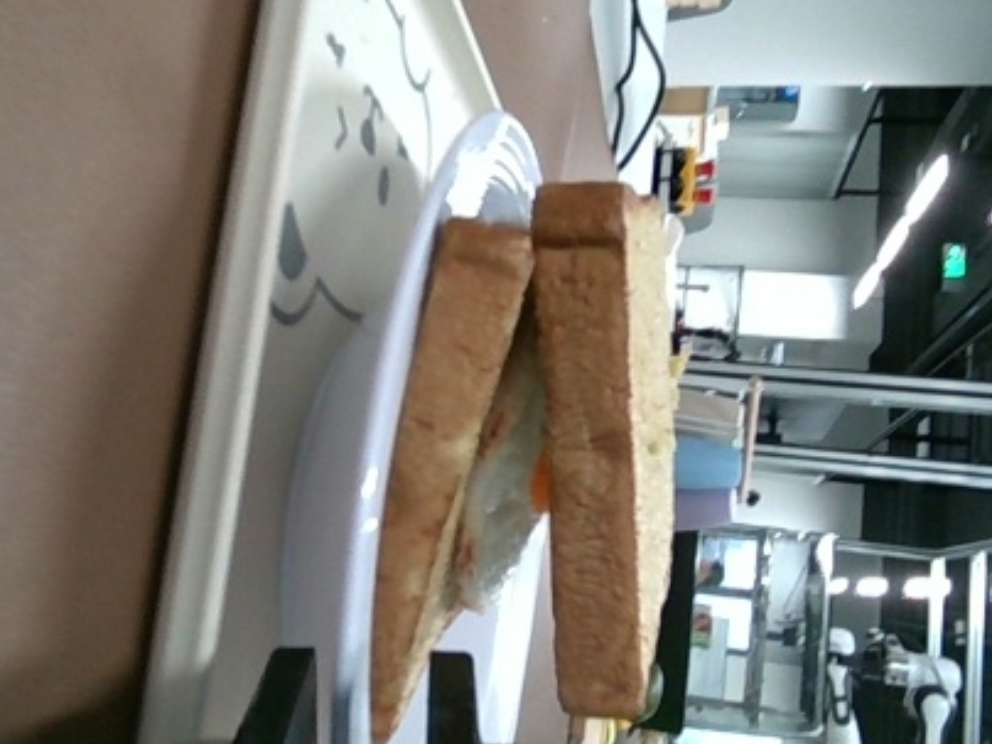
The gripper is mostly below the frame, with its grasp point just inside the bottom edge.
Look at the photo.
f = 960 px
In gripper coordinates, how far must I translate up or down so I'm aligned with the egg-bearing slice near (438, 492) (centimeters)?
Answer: up 3.9cm
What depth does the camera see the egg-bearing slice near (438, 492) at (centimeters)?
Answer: around 18.3cm
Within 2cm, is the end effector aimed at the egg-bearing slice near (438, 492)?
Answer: no
